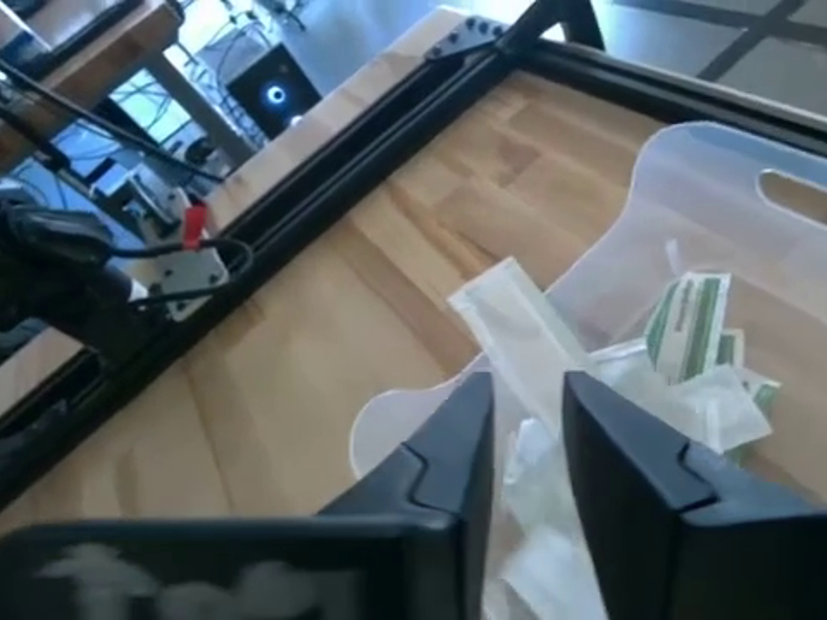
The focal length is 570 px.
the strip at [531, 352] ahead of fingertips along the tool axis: 118 mm
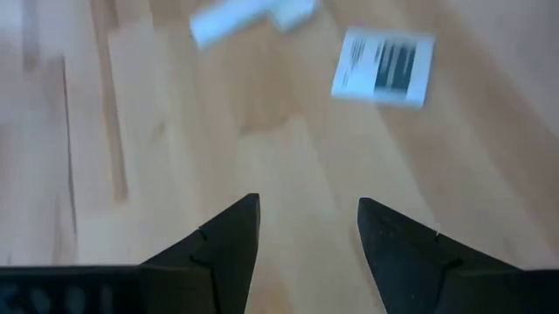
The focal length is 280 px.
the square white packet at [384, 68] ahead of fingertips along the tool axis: 95 mm
